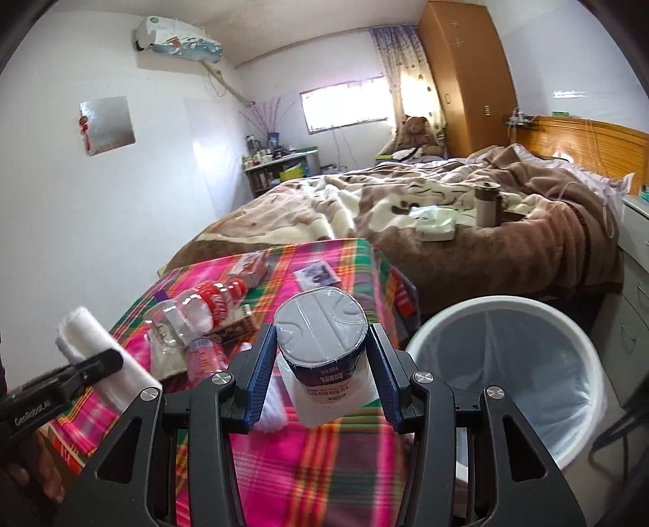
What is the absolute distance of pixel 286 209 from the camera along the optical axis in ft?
3.603

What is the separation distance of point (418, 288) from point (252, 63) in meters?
3.117

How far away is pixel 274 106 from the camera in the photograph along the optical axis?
94.04 inches

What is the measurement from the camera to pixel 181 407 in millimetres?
63

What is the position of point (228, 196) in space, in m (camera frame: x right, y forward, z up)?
(-0.845, 2.165, 0.679)

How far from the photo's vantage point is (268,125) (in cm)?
251.9

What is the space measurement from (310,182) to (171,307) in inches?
59.26

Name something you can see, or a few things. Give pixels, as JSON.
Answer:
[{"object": "window", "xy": [347, 107]}]

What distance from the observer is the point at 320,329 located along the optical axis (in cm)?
11.1

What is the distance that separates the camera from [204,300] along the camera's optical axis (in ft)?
0.909

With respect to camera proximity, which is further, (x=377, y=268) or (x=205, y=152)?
(x=205, y=152)

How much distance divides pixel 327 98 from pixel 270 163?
3.242 ft

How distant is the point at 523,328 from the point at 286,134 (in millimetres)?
2895

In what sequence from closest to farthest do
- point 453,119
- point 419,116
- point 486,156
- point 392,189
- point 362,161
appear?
point 392,189, point 486,156, point 453,119, point 419,116, point 362,161

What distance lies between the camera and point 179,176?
158.6 cm

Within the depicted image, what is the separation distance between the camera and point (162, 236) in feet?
4.748

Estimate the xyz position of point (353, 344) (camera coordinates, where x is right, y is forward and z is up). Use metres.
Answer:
(0.015, 0.104, -0.032)

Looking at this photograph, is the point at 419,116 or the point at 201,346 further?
the point at 419,116
